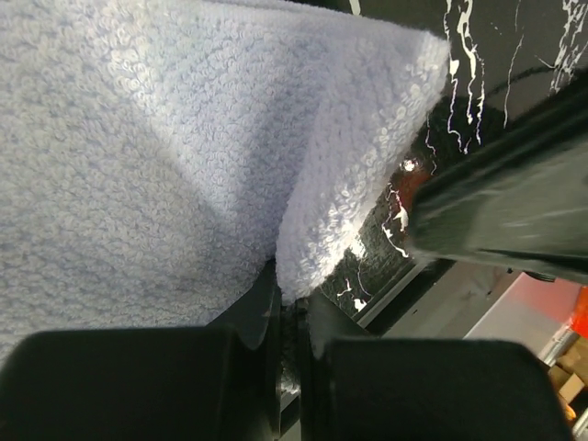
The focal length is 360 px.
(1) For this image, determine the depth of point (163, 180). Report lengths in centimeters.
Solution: 10.3
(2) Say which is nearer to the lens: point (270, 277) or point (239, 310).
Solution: point (239, 310)
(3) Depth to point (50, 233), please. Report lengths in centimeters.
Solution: 9.0
